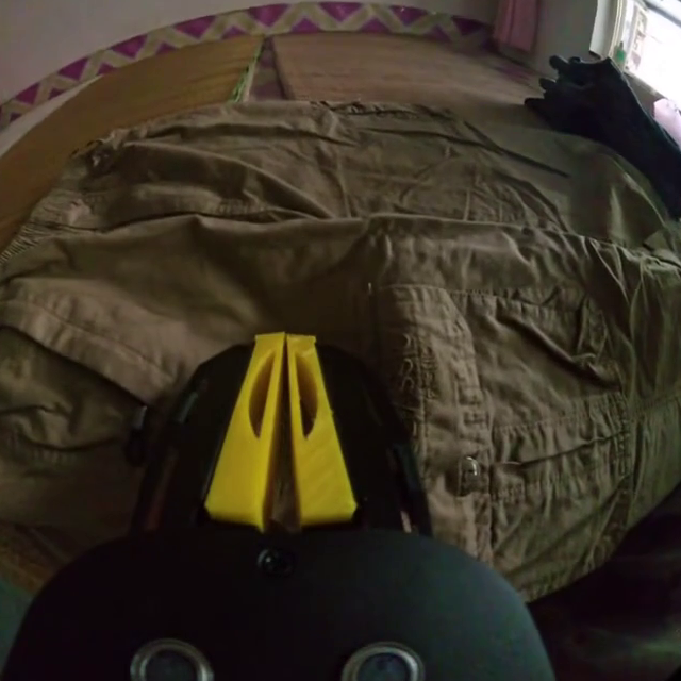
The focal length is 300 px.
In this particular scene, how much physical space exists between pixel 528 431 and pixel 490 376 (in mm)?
45

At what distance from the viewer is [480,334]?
0.195 meters

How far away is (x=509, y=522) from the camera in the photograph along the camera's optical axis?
14.7cm

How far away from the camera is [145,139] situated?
0.853 feet

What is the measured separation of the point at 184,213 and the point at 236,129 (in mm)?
159

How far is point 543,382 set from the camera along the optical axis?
185 millimetres

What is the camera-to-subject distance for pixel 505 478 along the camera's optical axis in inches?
6.22

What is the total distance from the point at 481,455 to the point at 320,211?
0.695 ft

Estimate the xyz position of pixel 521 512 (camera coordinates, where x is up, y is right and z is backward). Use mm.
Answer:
(-102, 114, -149)

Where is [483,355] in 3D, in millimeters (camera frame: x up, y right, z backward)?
(-10, 96, -190)

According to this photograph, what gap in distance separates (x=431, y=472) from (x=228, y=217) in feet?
0.756

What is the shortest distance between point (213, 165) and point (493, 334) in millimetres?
274

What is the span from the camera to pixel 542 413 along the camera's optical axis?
6.94 inches

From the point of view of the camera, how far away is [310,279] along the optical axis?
208 millimetres

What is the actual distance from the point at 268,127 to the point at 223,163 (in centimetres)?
11.2

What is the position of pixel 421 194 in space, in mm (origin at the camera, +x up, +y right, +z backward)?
(142, 84, -272)

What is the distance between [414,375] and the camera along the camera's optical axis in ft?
0.559

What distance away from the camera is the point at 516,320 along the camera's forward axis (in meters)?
0.194
